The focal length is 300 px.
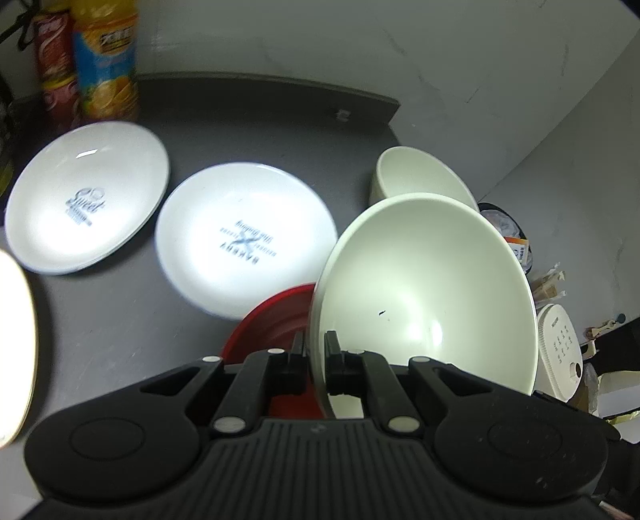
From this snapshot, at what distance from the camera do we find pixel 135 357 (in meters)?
0.215

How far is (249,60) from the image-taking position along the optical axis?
34.7 cm

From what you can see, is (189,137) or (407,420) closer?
(407,420)

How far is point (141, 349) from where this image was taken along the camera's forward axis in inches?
8.70

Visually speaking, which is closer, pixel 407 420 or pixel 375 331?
pixel 407 420

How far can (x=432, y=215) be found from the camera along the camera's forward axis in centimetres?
16.4

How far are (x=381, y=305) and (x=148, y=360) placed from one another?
0.198 m

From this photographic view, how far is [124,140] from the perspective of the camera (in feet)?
0.893

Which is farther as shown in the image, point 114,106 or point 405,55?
point 405,55

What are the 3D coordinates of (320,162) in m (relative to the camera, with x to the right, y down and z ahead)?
(0.004, -0.147, 0.390)

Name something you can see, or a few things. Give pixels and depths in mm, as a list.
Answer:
- large cream bowl (423, 288): 201 mm
- red dish (276, 319): 206 mm

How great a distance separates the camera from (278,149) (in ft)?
1.235

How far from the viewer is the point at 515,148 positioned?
25.82 inches

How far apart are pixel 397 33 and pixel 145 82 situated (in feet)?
1.257

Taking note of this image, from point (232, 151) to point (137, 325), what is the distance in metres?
0.242

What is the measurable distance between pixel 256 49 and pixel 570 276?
0.913 meters

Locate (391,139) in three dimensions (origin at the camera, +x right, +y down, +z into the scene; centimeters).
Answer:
(13.3, -23.0, 48.1)

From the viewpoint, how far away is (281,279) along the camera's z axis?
28.8 centimetres
